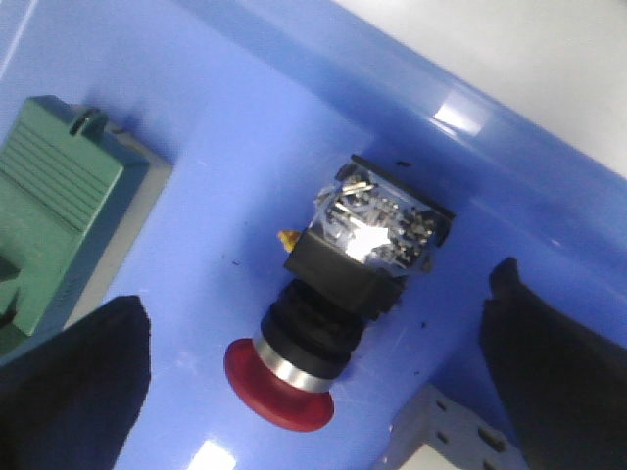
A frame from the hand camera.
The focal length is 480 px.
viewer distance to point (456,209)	5.8 inches.
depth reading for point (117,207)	5.8 inches.
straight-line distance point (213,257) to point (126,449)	3.3 inches.
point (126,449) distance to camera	7.2 inches.
